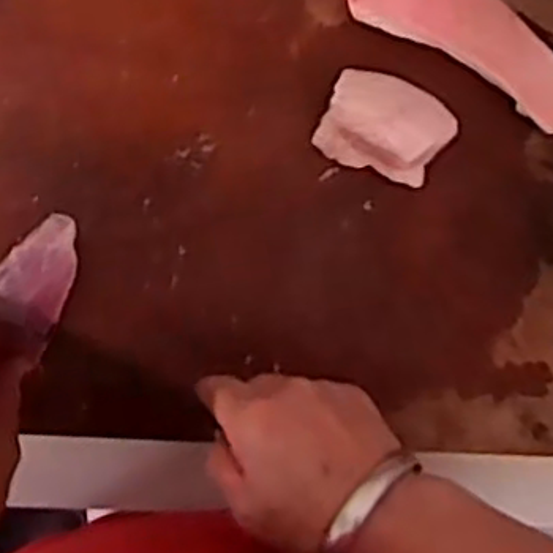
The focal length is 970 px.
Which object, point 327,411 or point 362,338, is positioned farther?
point 362,338

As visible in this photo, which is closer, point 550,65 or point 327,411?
point 327,411

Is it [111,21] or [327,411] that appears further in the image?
[111,21]

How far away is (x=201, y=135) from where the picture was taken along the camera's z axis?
537mm

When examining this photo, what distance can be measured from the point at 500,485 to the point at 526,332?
12.6cm

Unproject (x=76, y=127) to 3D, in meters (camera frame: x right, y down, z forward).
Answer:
(-0.109, -0.081, 0.524)

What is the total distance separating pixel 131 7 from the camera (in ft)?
1.713

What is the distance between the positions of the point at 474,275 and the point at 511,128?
0.088 metres

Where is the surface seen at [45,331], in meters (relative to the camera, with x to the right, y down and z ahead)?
(-0.122, 0.029, 0.509)

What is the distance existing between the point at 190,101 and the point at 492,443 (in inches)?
10.46

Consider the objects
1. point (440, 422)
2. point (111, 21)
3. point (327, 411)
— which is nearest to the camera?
point (327, 411)

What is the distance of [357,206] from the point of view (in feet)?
1.834

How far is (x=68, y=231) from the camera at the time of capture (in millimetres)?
520

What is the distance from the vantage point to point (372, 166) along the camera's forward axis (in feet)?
1.804

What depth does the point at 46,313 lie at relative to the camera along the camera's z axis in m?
0.509

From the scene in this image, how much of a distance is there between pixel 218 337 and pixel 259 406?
0.373 ft

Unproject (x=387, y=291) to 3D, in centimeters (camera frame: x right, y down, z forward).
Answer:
(6.5, 0.9, 56.9)

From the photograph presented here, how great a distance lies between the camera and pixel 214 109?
537 millimetres

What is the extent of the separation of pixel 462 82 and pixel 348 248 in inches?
4.51

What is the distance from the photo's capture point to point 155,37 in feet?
1.726

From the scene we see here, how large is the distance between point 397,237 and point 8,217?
0.220 metres

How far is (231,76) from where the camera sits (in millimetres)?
539

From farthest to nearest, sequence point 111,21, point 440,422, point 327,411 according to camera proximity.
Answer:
point 440,422
point 111,21
point 327,411
